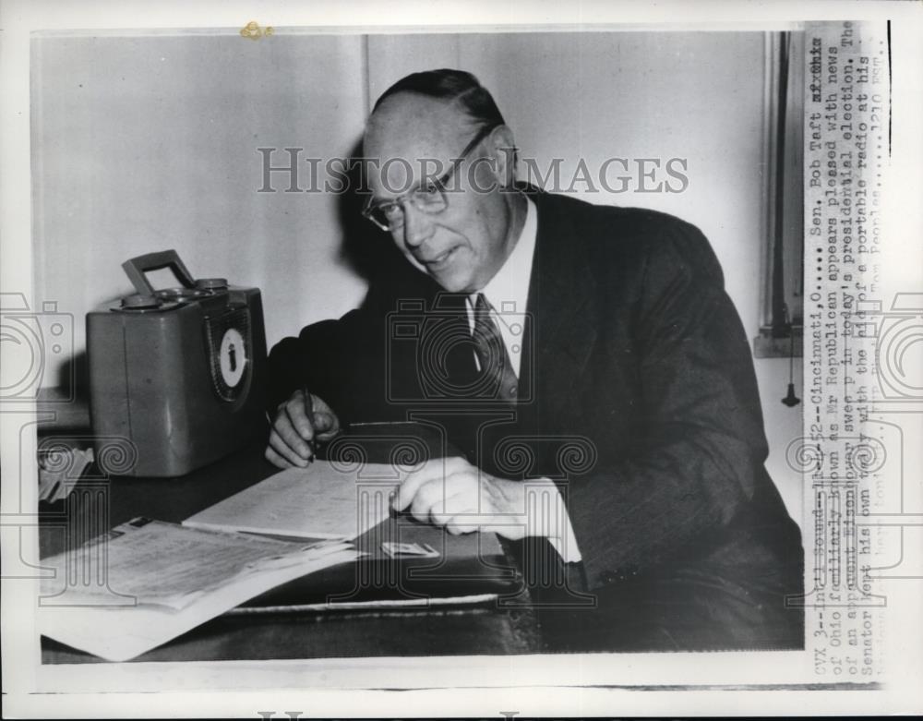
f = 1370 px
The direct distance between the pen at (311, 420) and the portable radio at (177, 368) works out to 0.15 m.
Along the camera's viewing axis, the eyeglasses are 1.43 m out.
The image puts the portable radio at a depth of 1.39 m.
